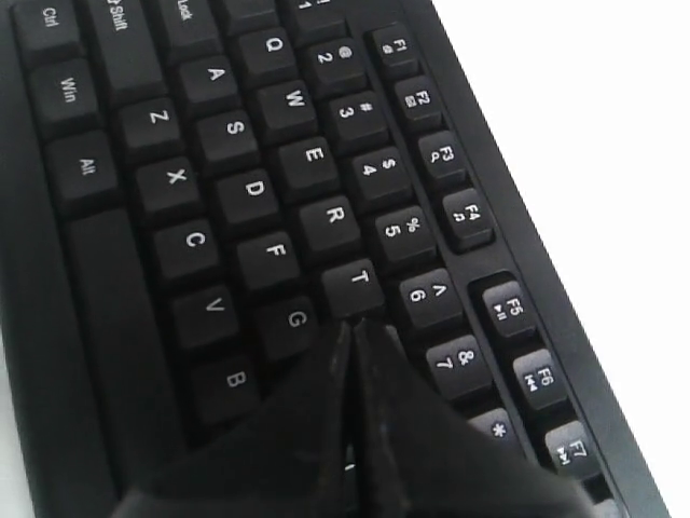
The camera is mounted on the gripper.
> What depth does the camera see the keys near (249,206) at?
6 inches.
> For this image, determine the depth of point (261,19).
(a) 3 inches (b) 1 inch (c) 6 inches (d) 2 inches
(c)
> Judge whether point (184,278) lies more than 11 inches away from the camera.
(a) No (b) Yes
(a)
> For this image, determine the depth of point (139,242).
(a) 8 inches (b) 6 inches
(b)
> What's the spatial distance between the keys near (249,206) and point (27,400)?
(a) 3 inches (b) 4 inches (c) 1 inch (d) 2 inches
(a)
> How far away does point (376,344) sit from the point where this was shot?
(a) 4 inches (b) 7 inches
(a)
